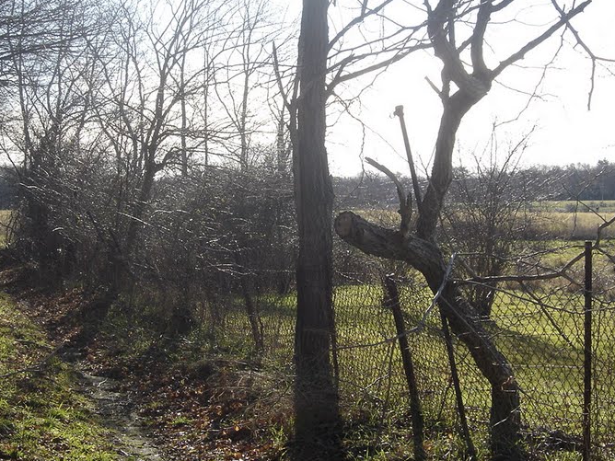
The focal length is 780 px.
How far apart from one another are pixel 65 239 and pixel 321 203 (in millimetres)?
14836

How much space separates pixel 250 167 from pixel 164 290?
9.94 ft

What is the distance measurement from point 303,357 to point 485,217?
18.5 feet

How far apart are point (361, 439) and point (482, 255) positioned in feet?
7.06

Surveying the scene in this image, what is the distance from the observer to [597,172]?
6.60 m

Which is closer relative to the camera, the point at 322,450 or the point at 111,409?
the point at 322,450

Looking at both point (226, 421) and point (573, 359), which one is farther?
point (226, 421)

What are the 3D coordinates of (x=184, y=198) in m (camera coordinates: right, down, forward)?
(-2.56, -0.67, 16.30)

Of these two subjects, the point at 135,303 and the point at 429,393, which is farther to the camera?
the point at 135,303

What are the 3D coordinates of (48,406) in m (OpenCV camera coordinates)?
(-3.14, 2.13, 9.39)

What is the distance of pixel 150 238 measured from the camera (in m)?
16.9

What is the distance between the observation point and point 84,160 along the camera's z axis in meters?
20.1

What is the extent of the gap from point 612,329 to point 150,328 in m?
10.1

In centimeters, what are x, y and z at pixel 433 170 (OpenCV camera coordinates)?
(118, -56, 742)

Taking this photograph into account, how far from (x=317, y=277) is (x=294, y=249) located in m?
4.23

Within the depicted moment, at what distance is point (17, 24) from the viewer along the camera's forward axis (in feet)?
39.9

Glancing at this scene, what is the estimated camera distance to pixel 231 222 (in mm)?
14570

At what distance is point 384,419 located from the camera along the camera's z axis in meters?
7.46

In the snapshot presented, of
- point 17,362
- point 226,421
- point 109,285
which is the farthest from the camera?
point 109,285

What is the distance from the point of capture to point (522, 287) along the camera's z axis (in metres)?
6.02

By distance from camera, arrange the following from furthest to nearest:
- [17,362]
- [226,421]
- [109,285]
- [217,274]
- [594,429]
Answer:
[109,285] → [217,274] → [17,362] → [226,421] → [594,429]

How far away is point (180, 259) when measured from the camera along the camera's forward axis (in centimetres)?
1483

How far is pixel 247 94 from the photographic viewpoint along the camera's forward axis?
18667 millimetres
